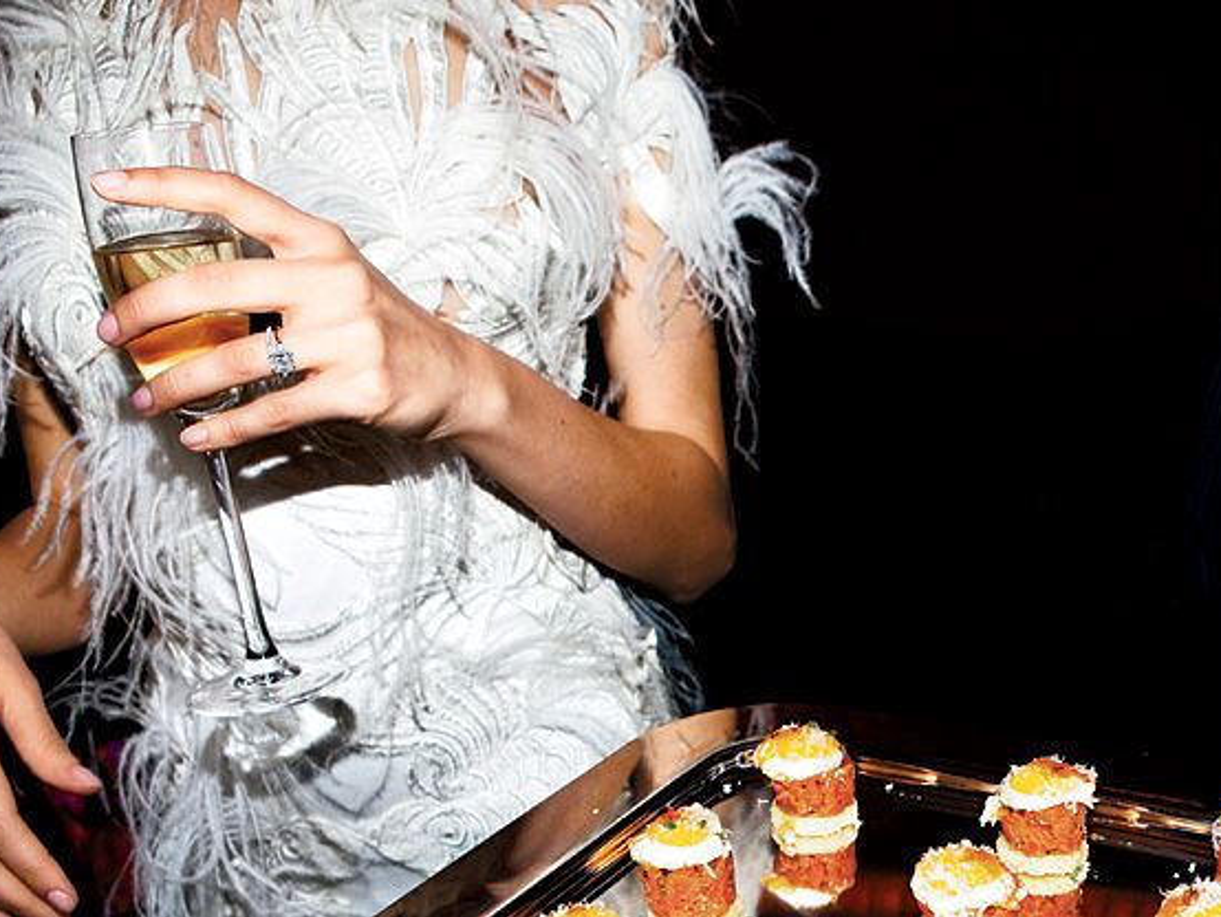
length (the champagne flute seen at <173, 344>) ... 8 in
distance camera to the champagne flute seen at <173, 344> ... 28 in
